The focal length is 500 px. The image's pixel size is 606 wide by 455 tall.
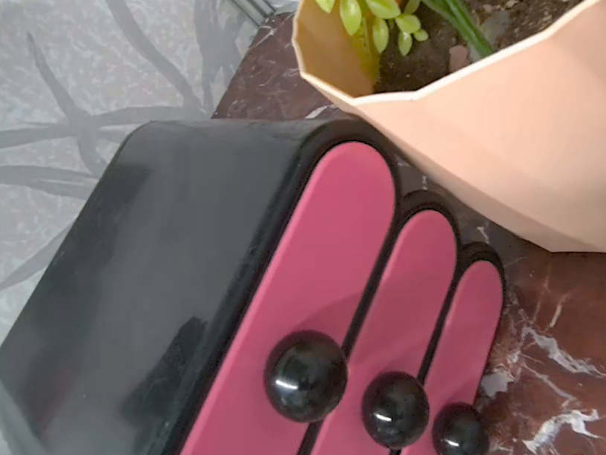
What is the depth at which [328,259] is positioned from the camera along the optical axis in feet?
0.685

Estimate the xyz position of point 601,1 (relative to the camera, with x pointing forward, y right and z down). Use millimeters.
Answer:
(127, 85, -60)

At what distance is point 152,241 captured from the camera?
251mm

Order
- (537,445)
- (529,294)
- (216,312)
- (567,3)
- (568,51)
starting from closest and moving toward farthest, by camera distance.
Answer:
(568,51), (216,312), (567,3), (537,445), (529,294)

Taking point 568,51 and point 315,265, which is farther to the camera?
point 315,265

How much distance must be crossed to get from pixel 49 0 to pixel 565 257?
2.217 feet

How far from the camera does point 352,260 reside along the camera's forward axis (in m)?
0.216

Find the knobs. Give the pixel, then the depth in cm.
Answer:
(307,376), 18.5 cm

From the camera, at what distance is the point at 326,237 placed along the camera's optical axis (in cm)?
20.7

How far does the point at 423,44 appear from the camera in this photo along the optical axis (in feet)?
0.882

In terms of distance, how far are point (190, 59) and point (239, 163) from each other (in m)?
0.614

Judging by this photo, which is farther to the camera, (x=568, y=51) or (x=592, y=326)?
(x=592, y=326)

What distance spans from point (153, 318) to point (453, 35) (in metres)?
0.198

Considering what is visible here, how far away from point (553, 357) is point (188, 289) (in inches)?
7.81

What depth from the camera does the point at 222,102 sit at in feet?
2.481

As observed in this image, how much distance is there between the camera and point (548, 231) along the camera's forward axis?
246 millimetres

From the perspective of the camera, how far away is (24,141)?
2.260 feet

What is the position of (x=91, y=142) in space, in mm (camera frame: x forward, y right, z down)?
(731, -274, -108)
